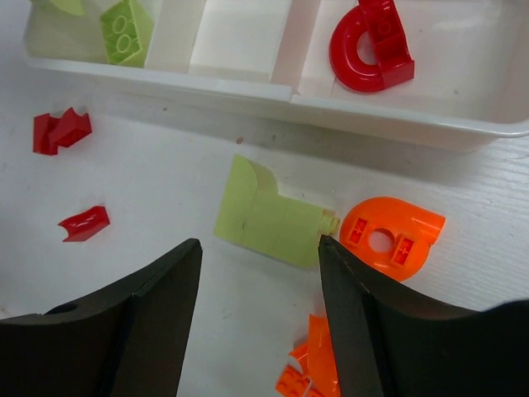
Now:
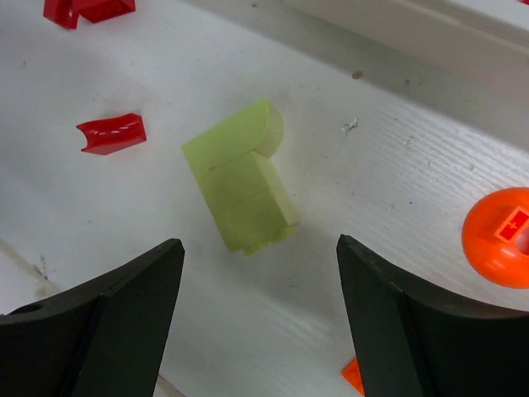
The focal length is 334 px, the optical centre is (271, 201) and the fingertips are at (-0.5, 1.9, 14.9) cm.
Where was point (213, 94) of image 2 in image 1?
[149, 179]
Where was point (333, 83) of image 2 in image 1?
[224, 151]
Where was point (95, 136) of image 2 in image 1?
[74, 228]
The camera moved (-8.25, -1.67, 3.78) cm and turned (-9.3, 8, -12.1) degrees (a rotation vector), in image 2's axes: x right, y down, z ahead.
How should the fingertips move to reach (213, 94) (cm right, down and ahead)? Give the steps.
In image 1: (149, 179)
Lens distortion: small
Without the rotation = (149, 179) rotated by (9.3, -8, 12.1) degrees = (102, 87)
Disparity in x = 102 - 213 = -111 px
Pixels from centre = 102 - 271 = -169 px
Depth = (focal length * move right - pixels from centre * move ahead) / disparity = (334 * (-8.25) - (-169) * 3.78) / (-111) = (-2755.5 - (-638.82)) / (-111) = -2116.68 / (-111) = 19.1 cm
Right of the camera = (x - centre x) * depth / focal length = (213 - 271) * 19.1 / 334 = -3.3 cm
Down from the camera = (y - centre y) * depth / focal length = (94 - 201) * 19.1 / 334 = -6.1 cm
From the fingertips = (right, down, depth) - fingertips = (-3.3, -6.1, 19.1) - (-0.5, 1.9, 14.9) = (-2.8, -8.0, 4.2) cm
Between the fingers? no
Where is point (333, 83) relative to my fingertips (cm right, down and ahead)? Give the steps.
In image 1: (224, 151)
Lens distortion: small
Without the rotation = (224, 151) rotated by (9.3, -8, 12.1) degrees = (191, 77)
Disparity in x = 191 - 333 = -142 px
Pixels from centre = 191 - 271 = -80 px
Depth = (focal length * move right - pixels from centre * move ahead) / disparity = (334 * (-8.25) - (-80) * 3.78) / (-142) = (-2755.5 - (-302.4)) / (-142) = -2453.1 / (-142) = 17.3 cm
Right of the camera = (x - centre x) * depth / focal length = (333 - 271) * 17.3 / 334 = 3.2 cm
Down from the camera = (y - centre y) * depth / focal length = (83 - 201) * 17.3 / 334 = -6.1 cm
From the fingertips = (right, down, depth) - fingertips = (3.2, -6.1, 17.3) - (-0.5, 1.9, 14.9) = (3.7, -8.0, 2.4) cm
Between the fingers? no
